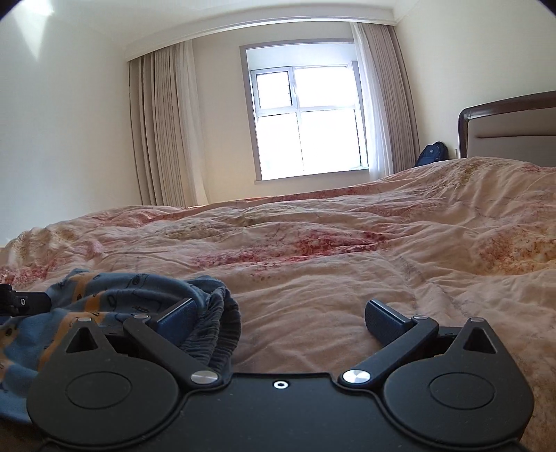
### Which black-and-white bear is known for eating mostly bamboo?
The giant panda

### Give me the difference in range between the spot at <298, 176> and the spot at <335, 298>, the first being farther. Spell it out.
two hundred fifty-nine centimetres

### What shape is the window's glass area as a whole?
It is roughly rectangular, taller than it is wide.

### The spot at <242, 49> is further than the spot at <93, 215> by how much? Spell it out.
one hundred seventy centimetres

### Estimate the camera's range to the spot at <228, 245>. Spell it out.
thirty-six centimetres

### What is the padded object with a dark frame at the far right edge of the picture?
A headboard

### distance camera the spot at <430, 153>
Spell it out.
two hundred nine centimetres

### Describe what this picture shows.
A low view across a bed with a rumpled, reddish patterned cover and a bunched blue cloth, with black gripper fingers in front and a bright curtained window behind.

